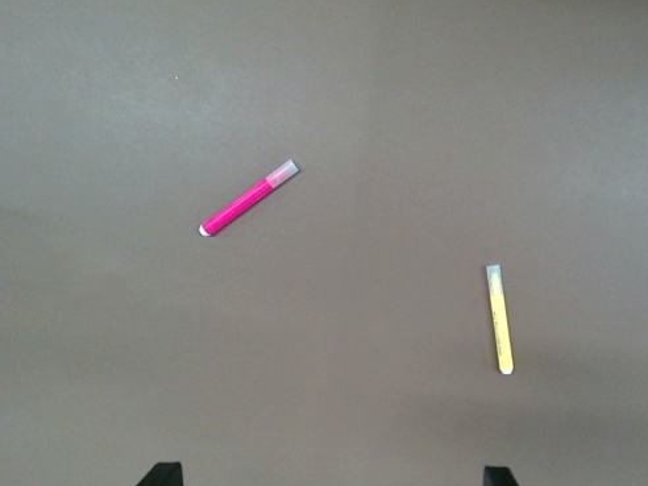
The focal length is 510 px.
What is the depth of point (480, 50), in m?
0.56
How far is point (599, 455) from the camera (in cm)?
63.9
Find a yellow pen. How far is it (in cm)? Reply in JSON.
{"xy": [498, 320], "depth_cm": 60.3}
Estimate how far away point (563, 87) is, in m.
0.56
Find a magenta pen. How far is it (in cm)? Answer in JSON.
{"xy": [248, 199], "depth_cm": 57.9}
